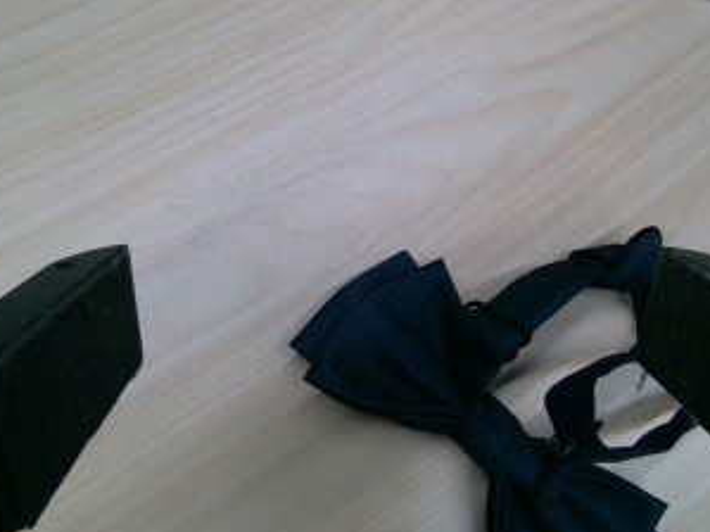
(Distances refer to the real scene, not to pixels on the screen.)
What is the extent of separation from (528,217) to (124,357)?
0.14 m

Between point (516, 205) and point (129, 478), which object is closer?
point (129, 478)

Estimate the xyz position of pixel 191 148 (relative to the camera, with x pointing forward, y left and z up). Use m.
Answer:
(0.182, 0.058, 0.042)

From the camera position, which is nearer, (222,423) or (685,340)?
(685,340)

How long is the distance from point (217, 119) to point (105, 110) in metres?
0.04

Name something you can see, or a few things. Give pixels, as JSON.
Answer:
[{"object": "dark bow tie", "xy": [468, 407]}]

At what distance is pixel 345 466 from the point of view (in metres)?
0.15

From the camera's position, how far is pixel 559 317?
0.17 meters

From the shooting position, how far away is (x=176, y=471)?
0.15m

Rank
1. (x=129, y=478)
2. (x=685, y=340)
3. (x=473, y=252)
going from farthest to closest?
(x=473, y=252) → (x=129, y=478) → (x=685, y=340)

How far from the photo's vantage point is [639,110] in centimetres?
19.0

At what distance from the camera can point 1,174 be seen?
178 mm

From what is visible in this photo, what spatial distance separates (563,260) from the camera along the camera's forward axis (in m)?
0.17

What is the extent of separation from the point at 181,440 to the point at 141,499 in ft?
0.07

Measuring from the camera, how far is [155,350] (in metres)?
0.16

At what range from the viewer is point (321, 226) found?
6.90 inches

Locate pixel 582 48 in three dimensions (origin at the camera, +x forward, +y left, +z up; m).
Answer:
(0.197, -0.088, 0.083)

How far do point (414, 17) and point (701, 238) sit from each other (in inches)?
5.19
